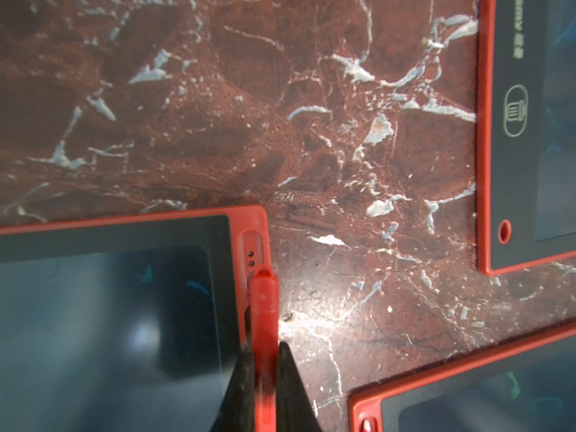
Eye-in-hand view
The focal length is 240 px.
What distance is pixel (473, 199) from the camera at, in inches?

~5.0 inches.

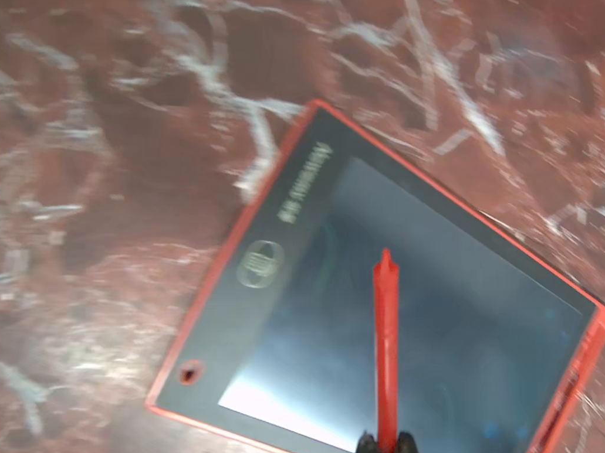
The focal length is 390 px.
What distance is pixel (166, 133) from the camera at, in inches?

~6.8 inches.

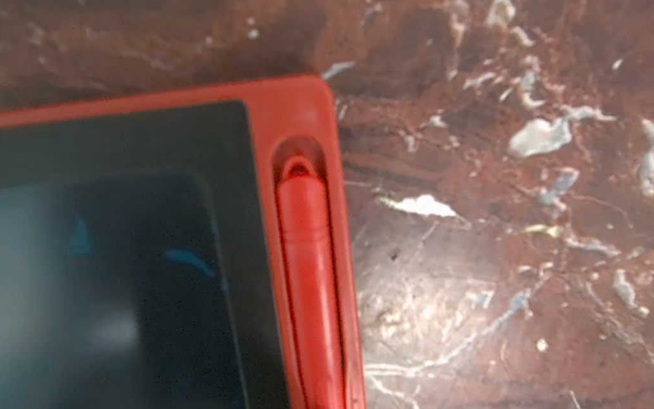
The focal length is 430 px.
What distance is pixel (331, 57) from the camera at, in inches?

~3.0 inches.

